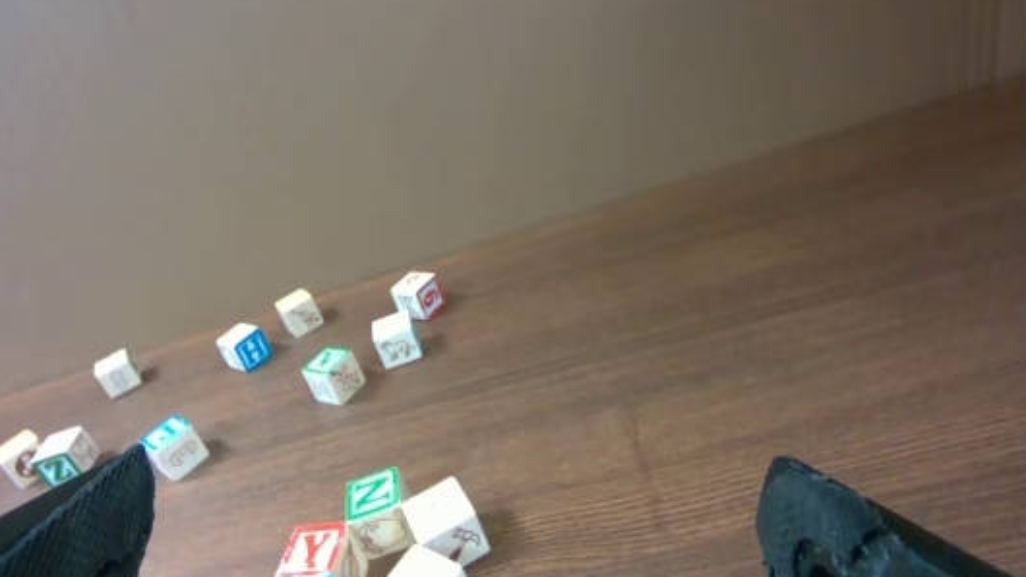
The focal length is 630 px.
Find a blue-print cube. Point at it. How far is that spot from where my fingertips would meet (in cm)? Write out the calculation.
Where the fingertips would meet: pixel (455, 487), depth ≈ 9.5 cm
Blue-print cube: pixel (177, 450), depth ≈ 43.9 cm
Ahead = object depth − fingertip depth = 43.9 − 9.5 = 34.4 cm
Right of the fingertips ≈ -19.6 cm
Down from the fingertips ≈ 10.1 cm
Distance = √(ahead² + right² + down²) = √(34.4² + (-19.6)² + 10.1²) = 40.9 cm
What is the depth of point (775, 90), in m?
0.585
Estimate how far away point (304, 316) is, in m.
0.573
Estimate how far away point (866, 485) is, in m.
0.279
